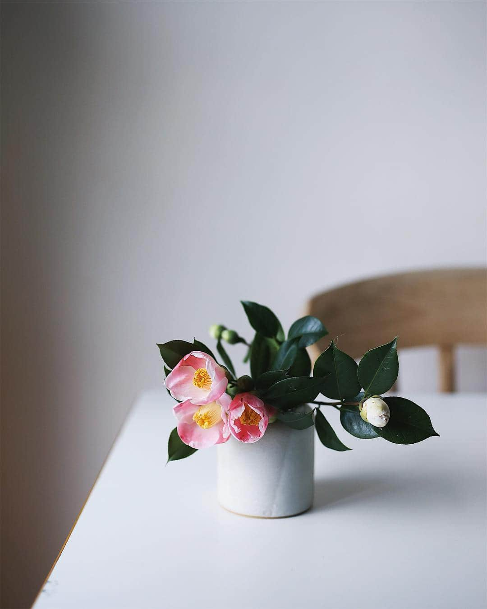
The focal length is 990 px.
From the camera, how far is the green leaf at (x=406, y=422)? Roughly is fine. 0.9 meters
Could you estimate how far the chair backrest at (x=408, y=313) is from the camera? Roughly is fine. 1.8 meters
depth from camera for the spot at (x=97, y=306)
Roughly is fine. 1.9 meters
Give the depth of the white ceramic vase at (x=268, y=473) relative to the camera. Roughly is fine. 1.0 meters
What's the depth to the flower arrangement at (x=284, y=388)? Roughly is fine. 1.0 meters
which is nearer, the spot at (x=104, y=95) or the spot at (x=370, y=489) the spot at (x=370, y=489)
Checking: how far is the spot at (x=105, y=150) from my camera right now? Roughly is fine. 1.9 meters
